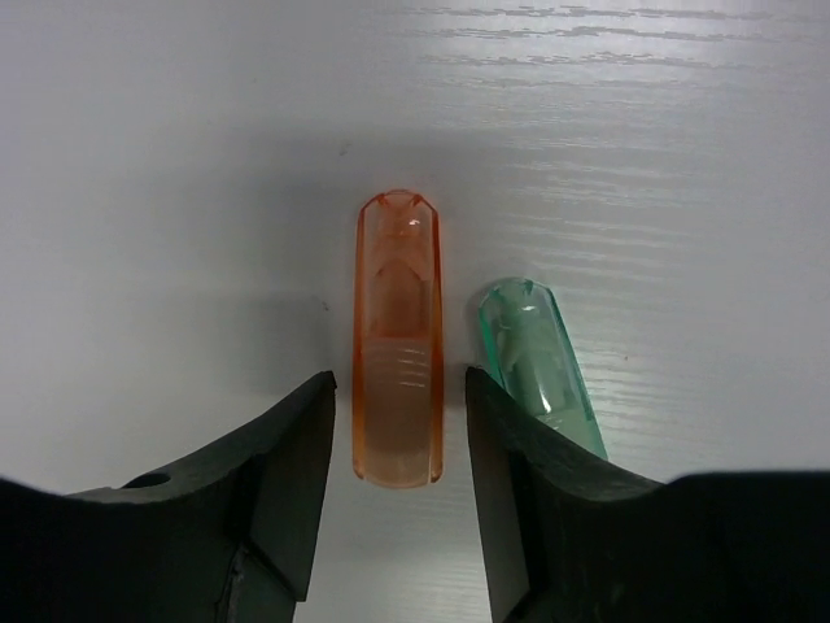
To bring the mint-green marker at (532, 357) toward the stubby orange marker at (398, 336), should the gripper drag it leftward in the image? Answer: yes
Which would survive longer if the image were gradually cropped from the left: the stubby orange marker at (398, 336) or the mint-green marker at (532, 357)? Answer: the mint-green marker
